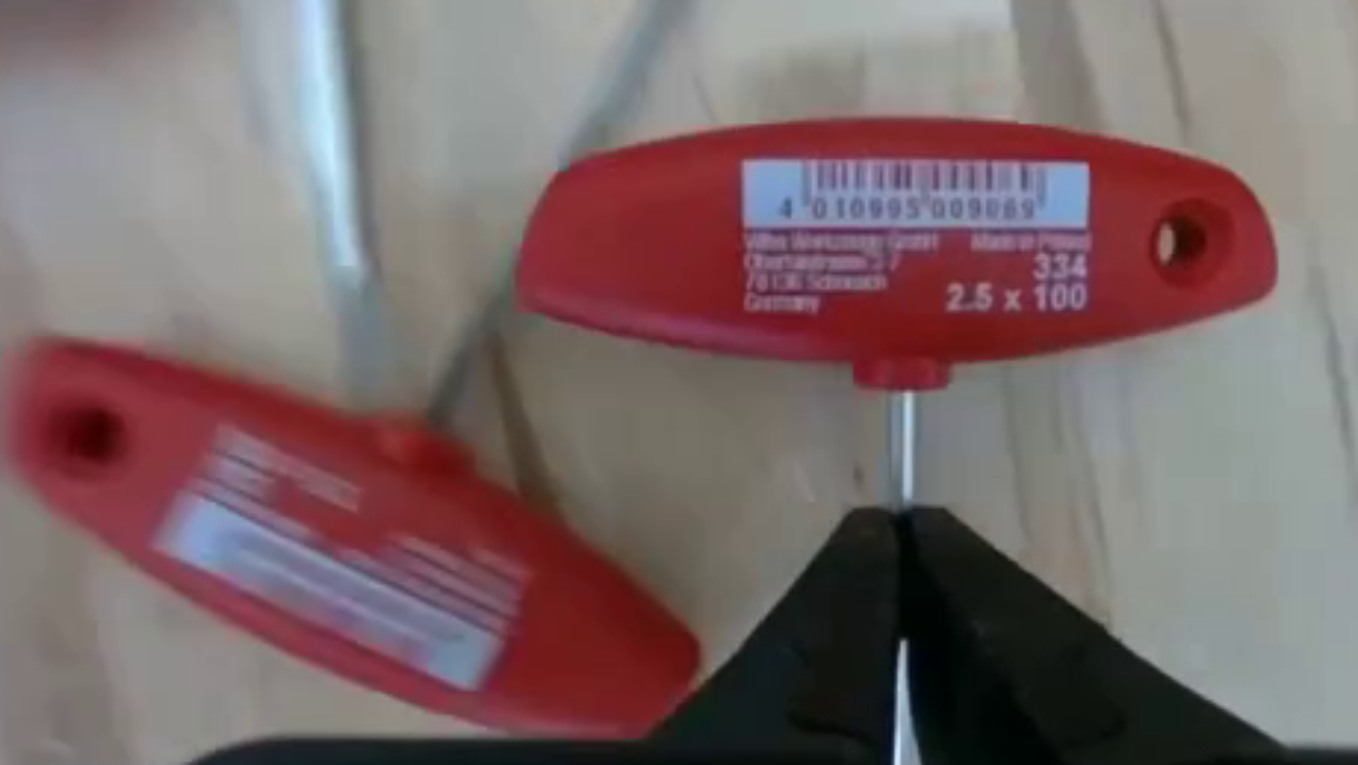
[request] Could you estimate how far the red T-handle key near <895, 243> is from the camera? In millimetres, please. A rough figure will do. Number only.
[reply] 89
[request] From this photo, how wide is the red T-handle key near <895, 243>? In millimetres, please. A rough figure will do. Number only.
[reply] 26
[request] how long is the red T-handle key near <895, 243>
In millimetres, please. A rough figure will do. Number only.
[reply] 74
